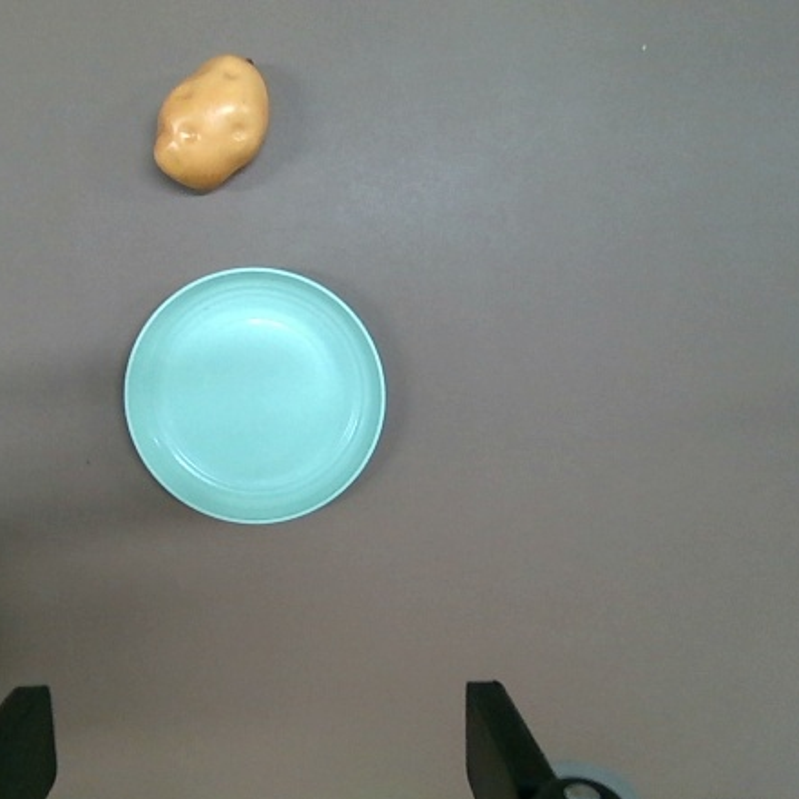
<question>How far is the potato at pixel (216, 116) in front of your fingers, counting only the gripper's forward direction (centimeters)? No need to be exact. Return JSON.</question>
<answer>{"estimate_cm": 34}</answer>
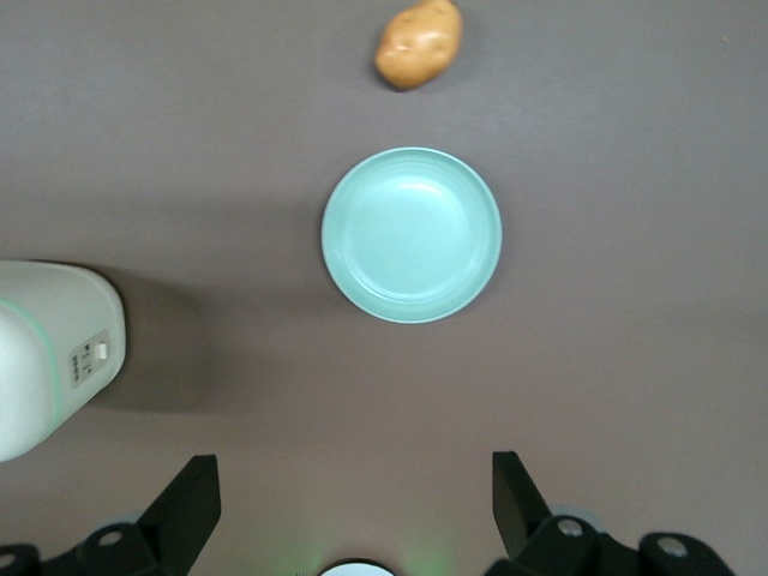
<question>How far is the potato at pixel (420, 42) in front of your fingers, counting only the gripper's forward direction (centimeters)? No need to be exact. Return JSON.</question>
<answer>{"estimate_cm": 32}</answer>
